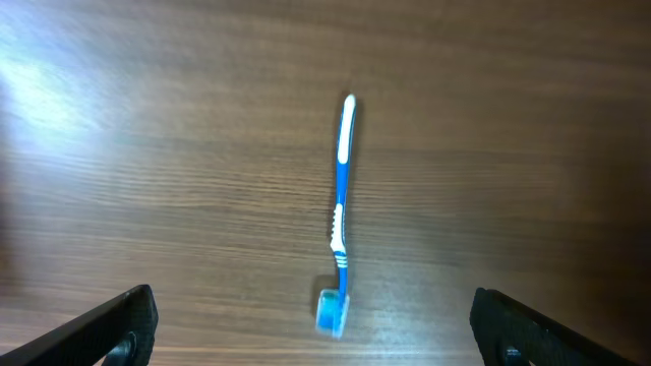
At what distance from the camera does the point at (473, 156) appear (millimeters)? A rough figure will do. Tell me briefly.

It's about 262 mm away.

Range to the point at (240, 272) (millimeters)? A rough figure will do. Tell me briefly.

Depth: 264 mm.

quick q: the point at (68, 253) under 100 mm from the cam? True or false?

False

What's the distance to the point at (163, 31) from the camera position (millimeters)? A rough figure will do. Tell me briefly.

233 mm.

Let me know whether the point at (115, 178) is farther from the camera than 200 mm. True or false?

True

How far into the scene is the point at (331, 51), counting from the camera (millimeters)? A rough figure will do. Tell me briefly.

243 mm.

